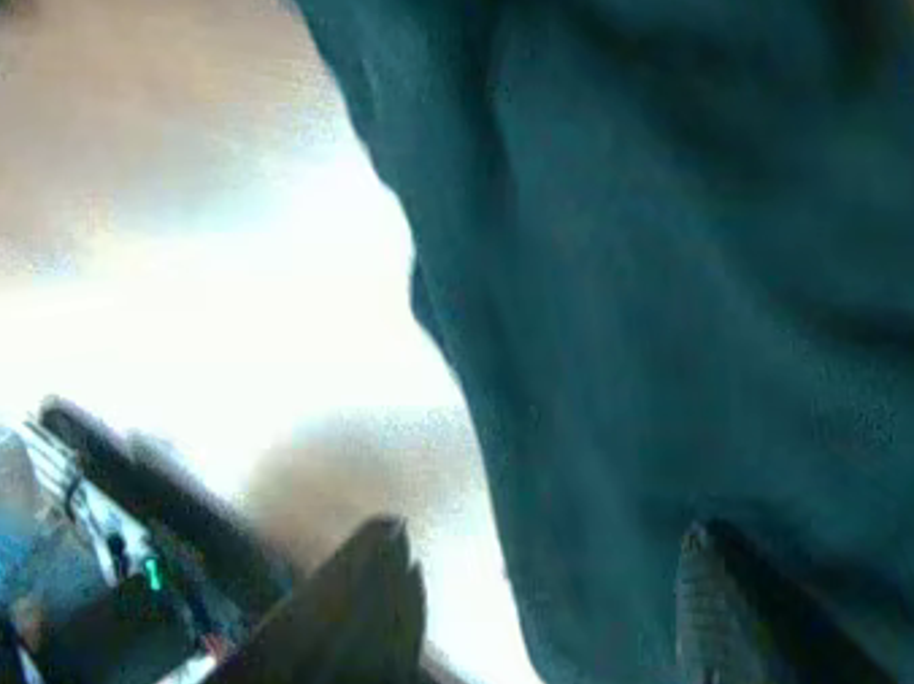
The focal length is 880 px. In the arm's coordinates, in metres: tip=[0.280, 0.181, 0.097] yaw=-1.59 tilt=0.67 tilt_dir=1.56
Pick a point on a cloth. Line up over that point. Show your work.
Cloth: pixel (728, 306)
Spot straight below the gripper: (871, 256)
Gap right in the image ≈ -0.024 m
Gap up in the image ≈ -0.016 m
Image right, in the arm's axes = (cos(yaw), sin(yaw)) = (cos(-1.59), sin(-1.59)) = (-0.019, -1.000)
Image up, in the arm's axes = (-sin(yaw), cos(yaw)) = (1.000, -0.019)
Move = gap right · image right + gap up · image up = -0.024 · (-0.019, -1.000) + (-0.016) · (1.000, -0.019) = (-0.016, 0.024) m
Goal = tip + move = (0.280, 0.181) + (-0.016, 0.024) = (0.264, 0.205) m
Distance to move = √((-0.016)² + 0.024²) = 0.029 m
Lined up already (within 0.02 m)? 0.029 ≥ 0.02, so no
